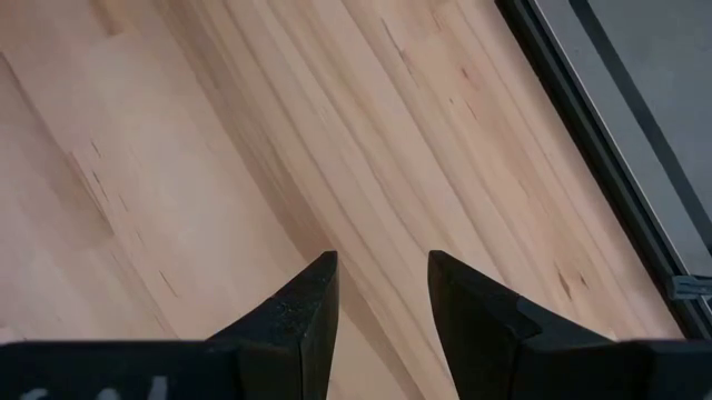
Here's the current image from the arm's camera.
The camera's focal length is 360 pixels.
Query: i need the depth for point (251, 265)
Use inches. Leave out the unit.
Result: 11.4
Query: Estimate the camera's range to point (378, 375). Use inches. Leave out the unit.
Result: 11.8
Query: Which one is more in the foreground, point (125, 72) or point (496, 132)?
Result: point (125, 72)
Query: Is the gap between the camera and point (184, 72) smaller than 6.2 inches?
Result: no
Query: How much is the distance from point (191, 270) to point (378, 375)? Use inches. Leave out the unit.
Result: 6.8
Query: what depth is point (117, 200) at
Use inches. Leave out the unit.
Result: 10.9
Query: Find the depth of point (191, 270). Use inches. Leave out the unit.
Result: 11.1
